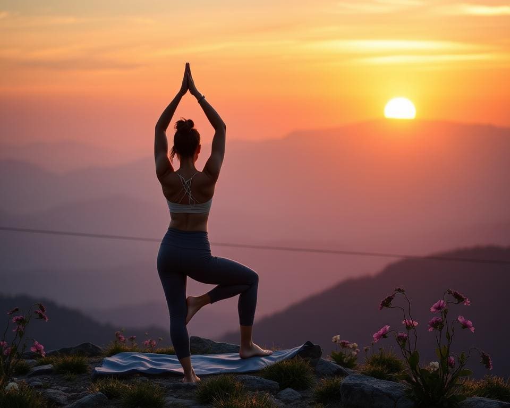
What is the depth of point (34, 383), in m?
6.701
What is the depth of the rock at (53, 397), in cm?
606.4
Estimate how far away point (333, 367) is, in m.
6.867
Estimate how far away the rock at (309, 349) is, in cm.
699.2
